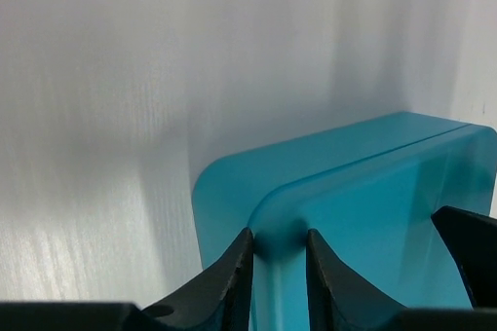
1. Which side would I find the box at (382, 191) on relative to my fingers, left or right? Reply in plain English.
Relative to the end effector, the box at (382, 191) falls on the right.
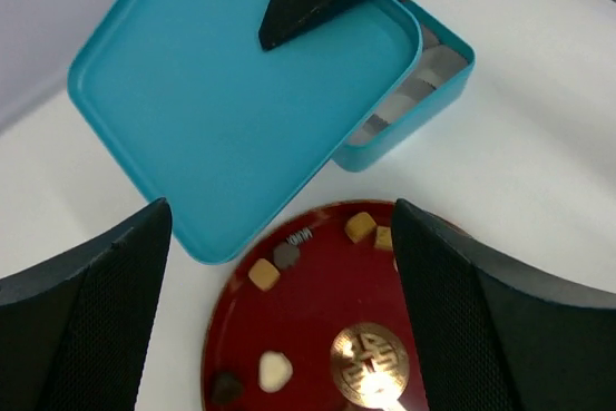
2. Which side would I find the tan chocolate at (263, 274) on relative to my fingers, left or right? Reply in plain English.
Relative to the end effector, the tan chocolate at (263, 274) falls on the left.
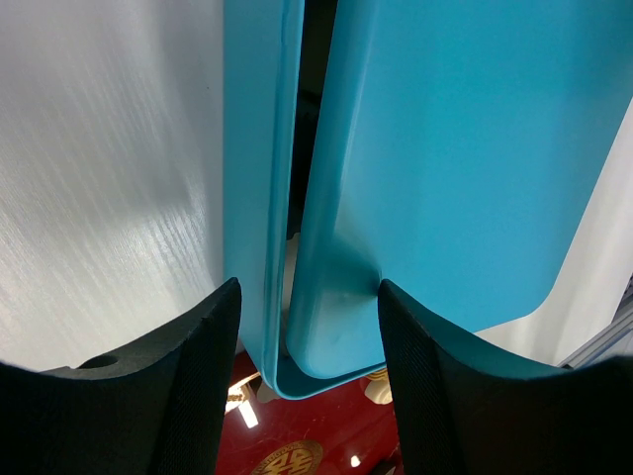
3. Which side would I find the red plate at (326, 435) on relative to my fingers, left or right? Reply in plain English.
Relative to the end effector, the red plate at (326, 435) falls on the right.
